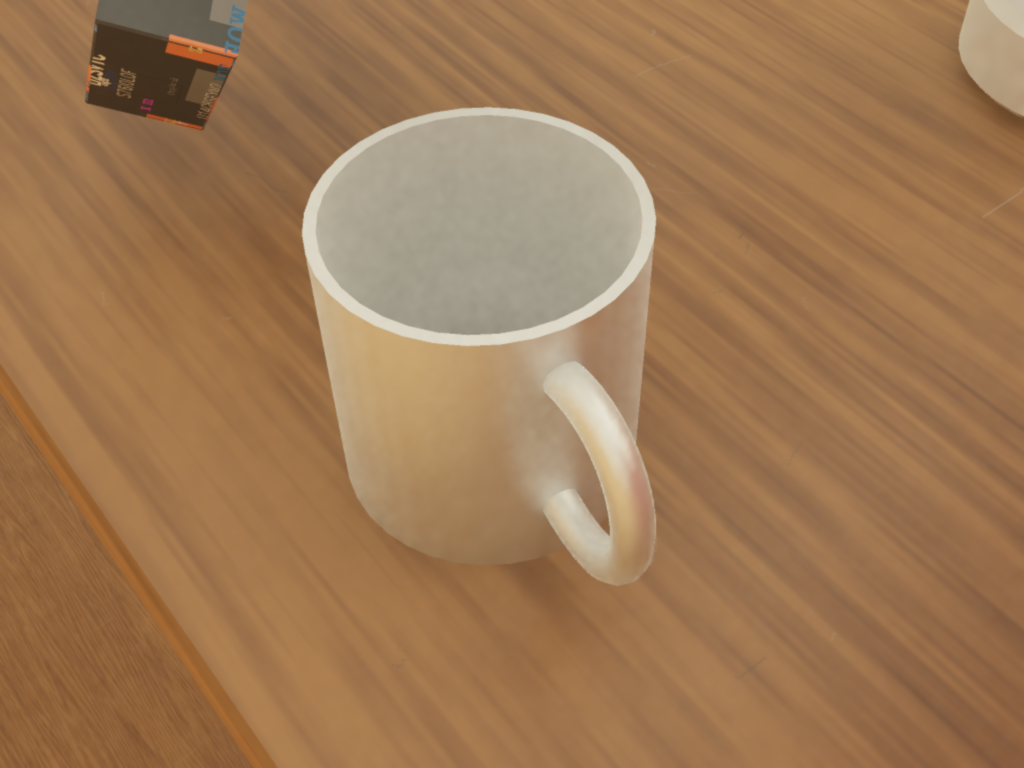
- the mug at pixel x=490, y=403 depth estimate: 279 mm.
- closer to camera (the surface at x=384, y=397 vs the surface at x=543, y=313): The surface at x=384, y=397.
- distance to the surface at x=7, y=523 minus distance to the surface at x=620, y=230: 863 mm.
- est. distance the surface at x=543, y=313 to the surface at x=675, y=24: 178 mm.
